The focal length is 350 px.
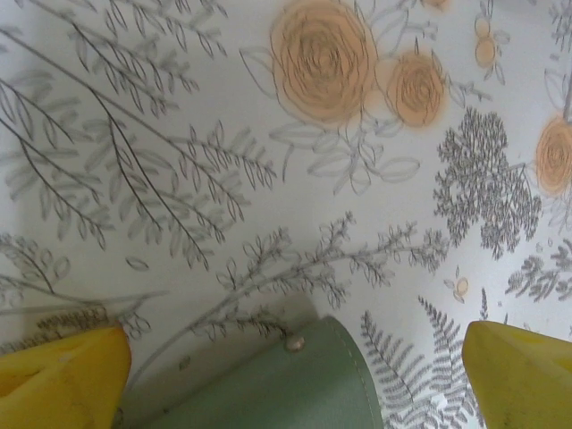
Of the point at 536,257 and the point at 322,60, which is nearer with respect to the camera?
the point at 322,60

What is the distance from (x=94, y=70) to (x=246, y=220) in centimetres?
5.5

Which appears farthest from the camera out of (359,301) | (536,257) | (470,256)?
(536,257)

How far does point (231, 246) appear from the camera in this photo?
106 mm

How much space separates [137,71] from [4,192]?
0.042 metres

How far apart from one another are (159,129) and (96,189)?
22 mm

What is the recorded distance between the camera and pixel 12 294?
8.2 centimetres

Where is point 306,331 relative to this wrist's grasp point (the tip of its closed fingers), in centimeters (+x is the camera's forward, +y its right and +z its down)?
(2.1, 0.4, 0.4)

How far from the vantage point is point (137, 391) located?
98 mm

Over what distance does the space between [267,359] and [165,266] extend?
0.042 m

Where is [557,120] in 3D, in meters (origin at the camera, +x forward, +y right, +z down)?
(0.177, 0.137, -0.049)

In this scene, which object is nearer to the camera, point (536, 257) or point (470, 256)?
point (470, 256)

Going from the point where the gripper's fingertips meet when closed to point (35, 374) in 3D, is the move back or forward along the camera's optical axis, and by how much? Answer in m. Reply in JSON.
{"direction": "back", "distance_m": 0.022}

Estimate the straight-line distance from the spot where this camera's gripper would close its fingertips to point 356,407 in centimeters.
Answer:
2.8

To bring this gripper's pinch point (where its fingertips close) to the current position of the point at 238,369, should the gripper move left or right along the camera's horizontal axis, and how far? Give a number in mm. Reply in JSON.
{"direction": "left", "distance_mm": 18}

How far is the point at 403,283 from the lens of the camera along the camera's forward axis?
0.141 meters

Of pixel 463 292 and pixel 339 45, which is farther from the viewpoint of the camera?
pixel 463 292

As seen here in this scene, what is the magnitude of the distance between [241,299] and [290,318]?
2.0cm

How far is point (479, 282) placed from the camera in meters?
0.165

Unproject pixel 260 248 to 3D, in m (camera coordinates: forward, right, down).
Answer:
(0.110, -0.009, 0.011)

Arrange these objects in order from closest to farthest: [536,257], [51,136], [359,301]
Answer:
[51,136]
[359,301]
[536,257]

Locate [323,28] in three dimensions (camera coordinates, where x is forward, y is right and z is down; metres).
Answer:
(0.110, 0.011, -0.059)

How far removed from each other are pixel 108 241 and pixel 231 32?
0.216 feet

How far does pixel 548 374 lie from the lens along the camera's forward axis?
0.064m

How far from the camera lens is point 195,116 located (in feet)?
0.314

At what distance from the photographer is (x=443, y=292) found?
154 millimetres

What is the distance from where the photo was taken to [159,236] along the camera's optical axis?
0.096 metres
